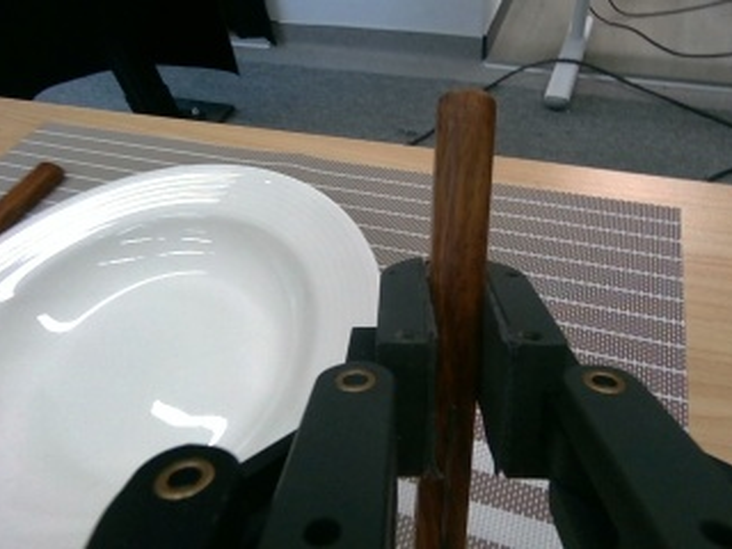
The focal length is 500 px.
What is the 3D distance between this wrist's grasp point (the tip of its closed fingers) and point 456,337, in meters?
0.02

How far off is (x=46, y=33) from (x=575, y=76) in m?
1.41

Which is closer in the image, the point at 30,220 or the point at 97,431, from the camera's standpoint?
the point at 97,431

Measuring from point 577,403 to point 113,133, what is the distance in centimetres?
39.9

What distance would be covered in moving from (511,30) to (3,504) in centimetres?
190.8

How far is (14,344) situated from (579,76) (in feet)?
5.33

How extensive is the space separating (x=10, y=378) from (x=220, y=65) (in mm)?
1289

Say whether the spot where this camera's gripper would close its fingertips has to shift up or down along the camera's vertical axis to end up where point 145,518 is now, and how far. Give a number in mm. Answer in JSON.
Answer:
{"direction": "down", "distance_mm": 19}

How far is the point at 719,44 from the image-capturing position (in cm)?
149.8

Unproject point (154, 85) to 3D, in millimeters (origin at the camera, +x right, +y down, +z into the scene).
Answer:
(-594, -535, 1455)

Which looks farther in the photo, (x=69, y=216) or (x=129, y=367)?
(x=69, y=216)

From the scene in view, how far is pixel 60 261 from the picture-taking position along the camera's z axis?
255 millimetres

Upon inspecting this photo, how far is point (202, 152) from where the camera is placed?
347 millimetres

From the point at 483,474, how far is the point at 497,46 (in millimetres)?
1744

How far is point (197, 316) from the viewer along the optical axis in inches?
9.67

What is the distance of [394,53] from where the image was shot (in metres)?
1.71

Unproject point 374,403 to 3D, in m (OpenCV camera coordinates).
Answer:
(0.001, 0.017, 0.065)

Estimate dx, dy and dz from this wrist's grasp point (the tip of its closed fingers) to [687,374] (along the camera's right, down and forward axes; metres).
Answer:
(0.116, 0.035, 0.085)

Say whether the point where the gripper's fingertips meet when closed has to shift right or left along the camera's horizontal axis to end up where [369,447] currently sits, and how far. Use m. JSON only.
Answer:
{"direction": "left", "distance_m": 0.018}

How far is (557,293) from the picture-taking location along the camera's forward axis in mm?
230

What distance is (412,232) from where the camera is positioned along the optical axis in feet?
0.88

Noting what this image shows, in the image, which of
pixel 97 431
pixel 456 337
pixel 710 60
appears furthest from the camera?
pixel 710 60

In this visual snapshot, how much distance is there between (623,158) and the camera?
1.23m

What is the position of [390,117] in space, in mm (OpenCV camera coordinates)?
(75, -465, 1475)

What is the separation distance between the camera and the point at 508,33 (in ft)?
5.58

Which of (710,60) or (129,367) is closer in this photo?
(129,367)

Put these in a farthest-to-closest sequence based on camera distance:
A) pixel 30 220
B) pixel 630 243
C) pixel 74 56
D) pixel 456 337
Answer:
1. pixel 74 56
2. pixel 30 220
3. pixel 630 243
4. pixel 456 337
